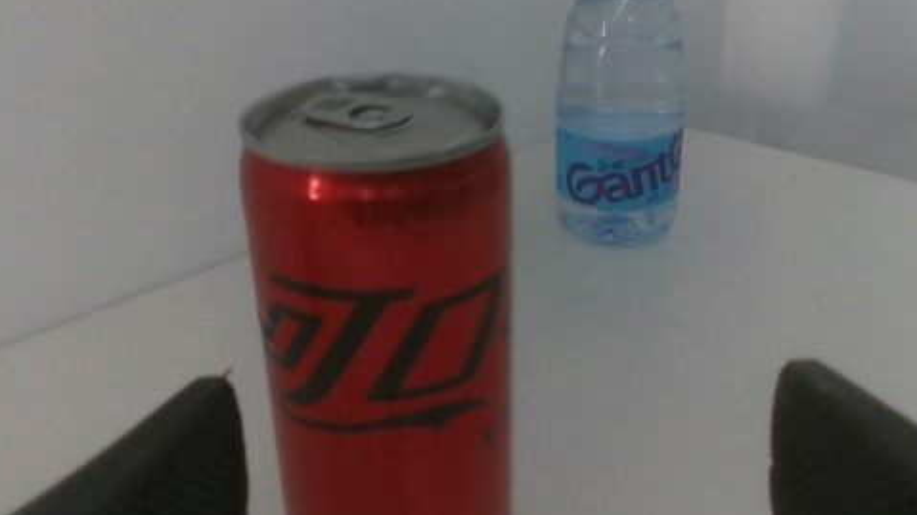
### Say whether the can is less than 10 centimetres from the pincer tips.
Yes.

